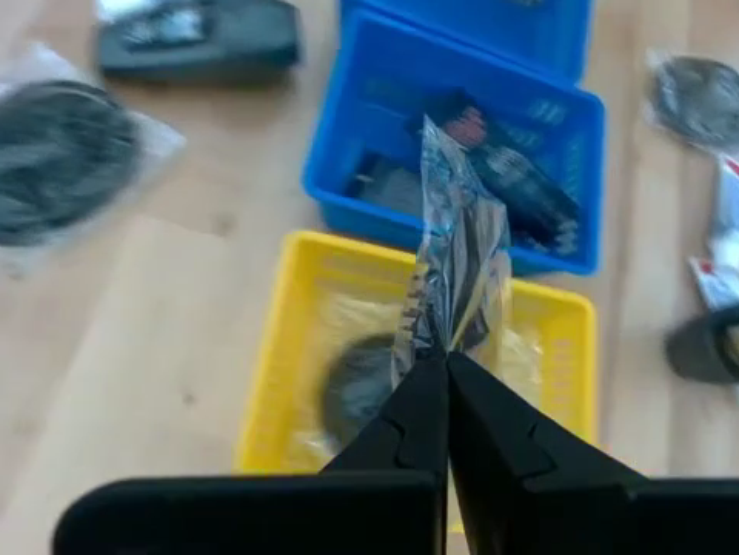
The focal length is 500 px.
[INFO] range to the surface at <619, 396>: 29 cm
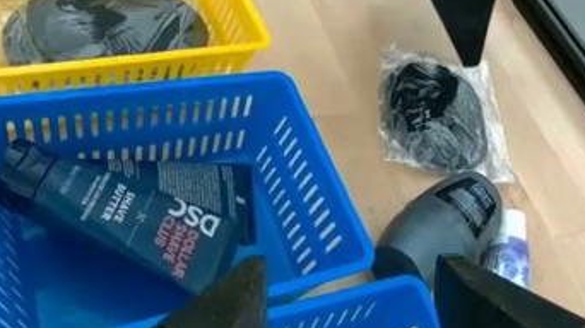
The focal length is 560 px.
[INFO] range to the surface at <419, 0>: 47 cm
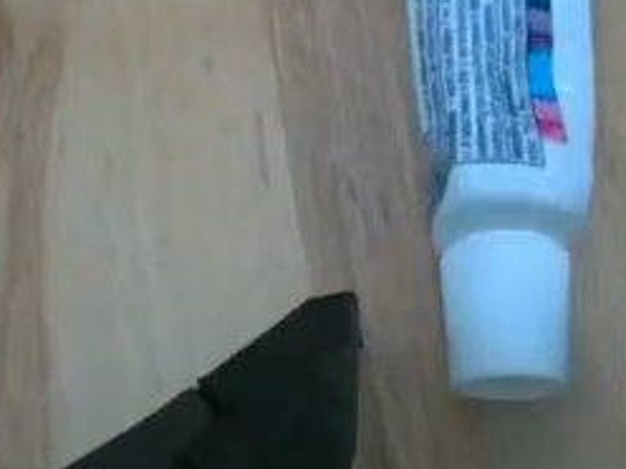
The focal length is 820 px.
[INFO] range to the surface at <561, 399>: 11 cm
